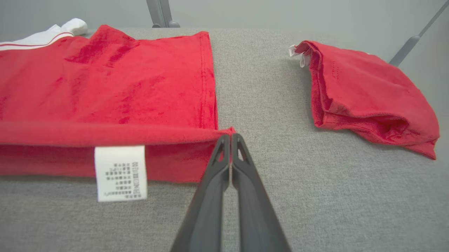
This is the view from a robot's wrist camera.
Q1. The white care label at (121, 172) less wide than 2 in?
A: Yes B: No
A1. A

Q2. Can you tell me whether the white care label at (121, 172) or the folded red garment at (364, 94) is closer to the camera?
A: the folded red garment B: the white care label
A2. B

